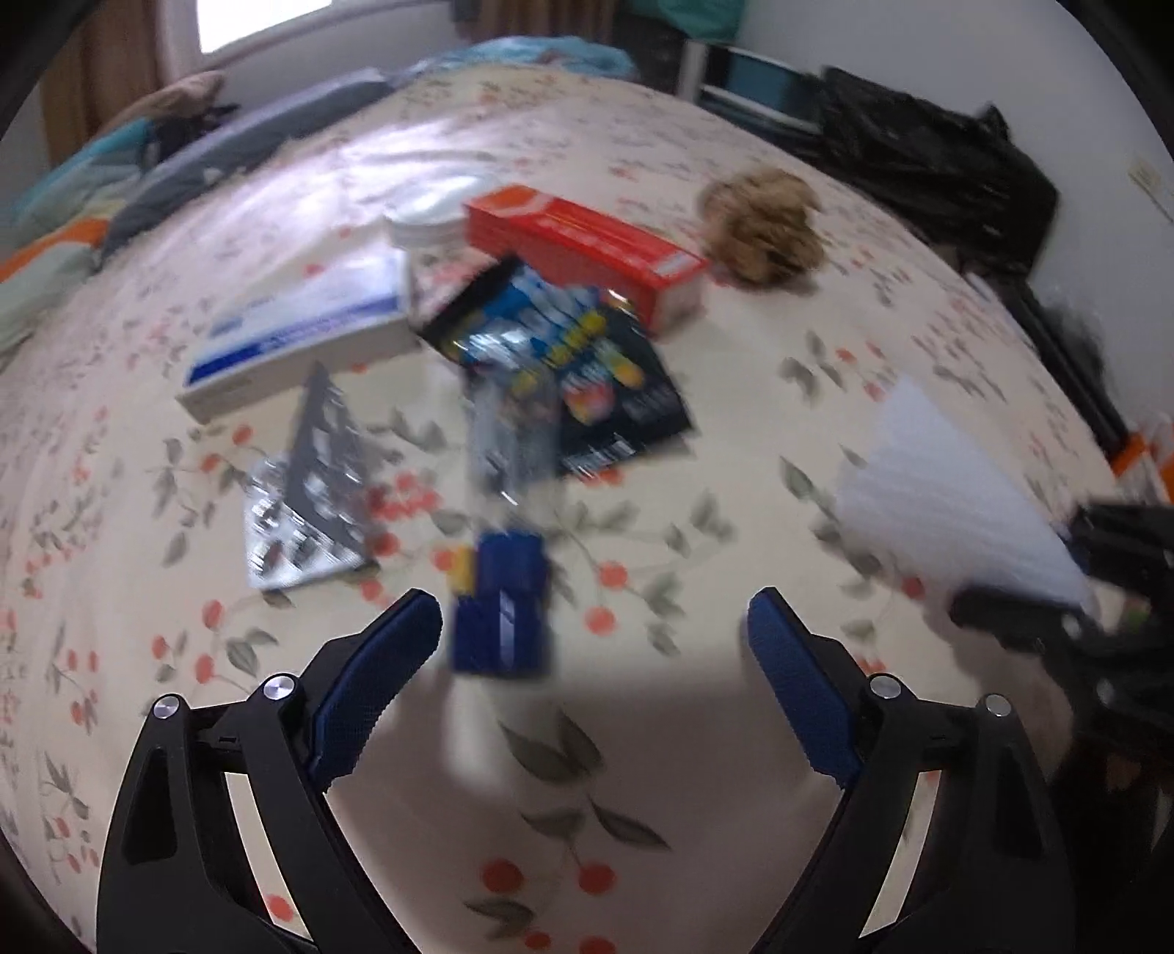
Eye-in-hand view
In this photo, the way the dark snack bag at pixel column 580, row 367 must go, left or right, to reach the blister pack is left.
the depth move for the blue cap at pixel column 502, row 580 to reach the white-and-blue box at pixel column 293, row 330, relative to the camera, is farther
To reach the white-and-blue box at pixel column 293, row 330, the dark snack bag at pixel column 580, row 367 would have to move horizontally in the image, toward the left.
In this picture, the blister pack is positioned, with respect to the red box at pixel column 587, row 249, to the left.
